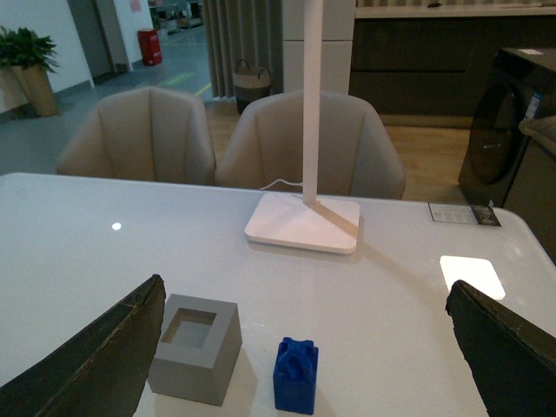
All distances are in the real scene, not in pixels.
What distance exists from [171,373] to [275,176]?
2.140 ft

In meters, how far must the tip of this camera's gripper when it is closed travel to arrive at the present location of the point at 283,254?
0.558

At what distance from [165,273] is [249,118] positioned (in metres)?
0.480

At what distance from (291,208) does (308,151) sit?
135 millimetres

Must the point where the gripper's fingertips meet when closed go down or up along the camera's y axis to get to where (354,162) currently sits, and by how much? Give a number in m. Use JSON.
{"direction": "up", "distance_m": 0.154}

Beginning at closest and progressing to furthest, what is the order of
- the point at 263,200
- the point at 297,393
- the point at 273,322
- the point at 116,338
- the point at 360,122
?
1. the point at 116,338
2. the point at 297,393
3. the point at 273,322
4. the point at 263,200
5. the point at 360,122

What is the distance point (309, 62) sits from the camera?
1.837ft

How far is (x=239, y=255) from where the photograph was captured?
65.5cm

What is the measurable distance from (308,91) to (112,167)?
702 millimetres

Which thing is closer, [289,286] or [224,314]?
[224,314]

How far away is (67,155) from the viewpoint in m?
0.949

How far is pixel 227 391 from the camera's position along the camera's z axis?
1.375ft

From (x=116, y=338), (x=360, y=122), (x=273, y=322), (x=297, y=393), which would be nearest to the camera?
(x=116, y=338)

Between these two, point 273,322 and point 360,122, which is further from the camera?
point 360,122

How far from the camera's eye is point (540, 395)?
2.74 inches

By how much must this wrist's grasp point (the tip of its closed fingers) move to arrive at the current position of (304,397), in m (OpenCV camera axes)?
(0.021, 0.179, 0.275)

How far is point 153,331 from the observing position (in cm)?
9.1

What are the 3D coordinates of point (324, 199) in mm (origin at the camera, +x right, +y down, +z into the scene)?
(100, -29, 755)

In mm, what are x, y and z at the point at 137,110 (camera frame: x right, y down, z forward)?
(-409, -297, 1001)

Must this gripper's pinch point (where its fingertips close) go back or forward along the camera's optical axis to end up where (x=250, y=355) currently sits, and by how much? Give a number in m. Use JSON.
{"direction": "forward", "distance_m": 0.359}

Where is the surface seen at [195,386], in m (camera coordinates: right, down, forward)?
(-0.093, 0.196, 0.387)

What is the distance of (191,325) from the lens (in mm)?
419

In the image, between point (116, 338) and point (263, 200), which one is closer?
point (116, 338)

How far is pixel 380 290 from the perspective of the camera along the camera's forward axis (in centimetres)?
56.9

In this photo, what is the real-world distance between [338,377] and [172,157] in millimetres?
782

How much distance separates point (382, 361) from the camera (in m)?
0.452

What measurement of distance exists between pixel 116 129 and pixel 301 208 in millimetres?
633
